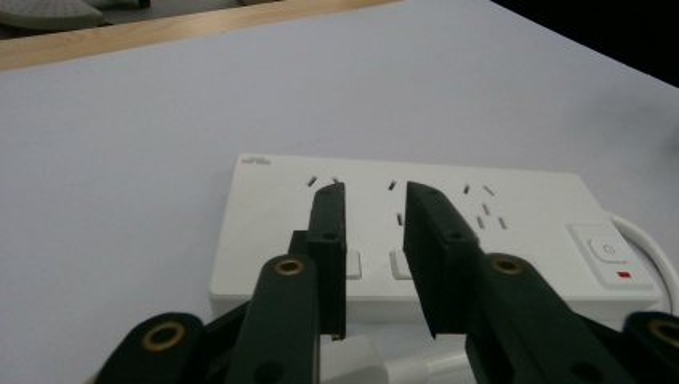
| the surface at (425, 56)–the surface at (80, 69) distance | 30 centimetres. |
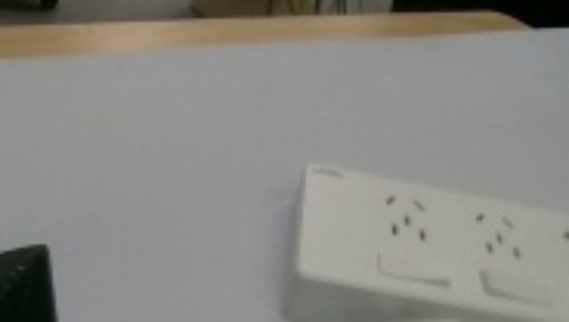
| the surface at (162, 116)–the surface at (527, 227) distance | 21 centimetres. |
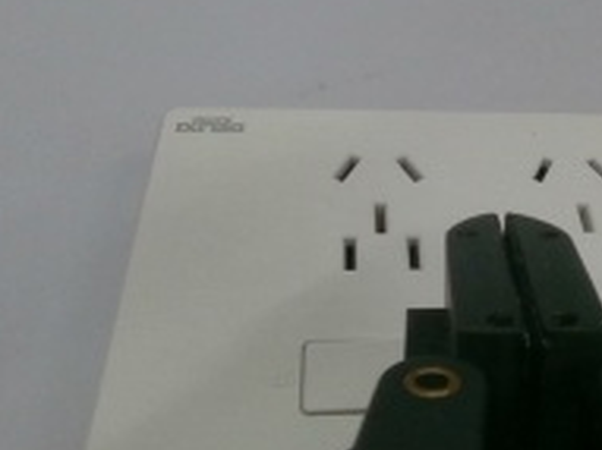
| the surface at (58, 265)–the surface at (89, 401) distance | 4 centimetres. |
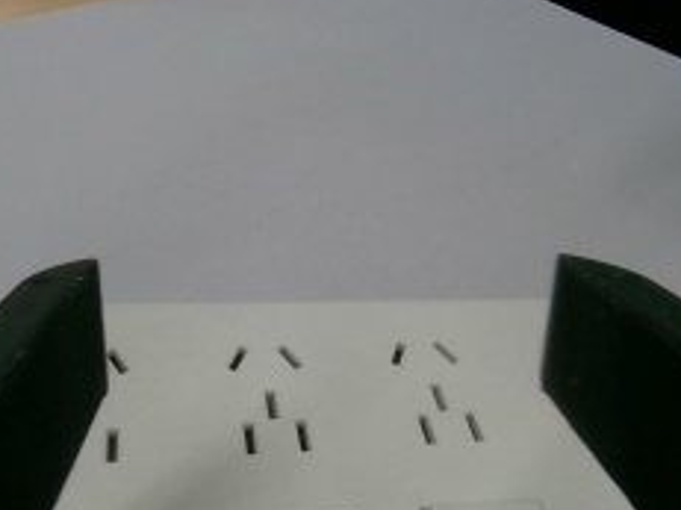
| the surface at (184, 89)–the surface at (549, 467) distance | 23 centimetres. |
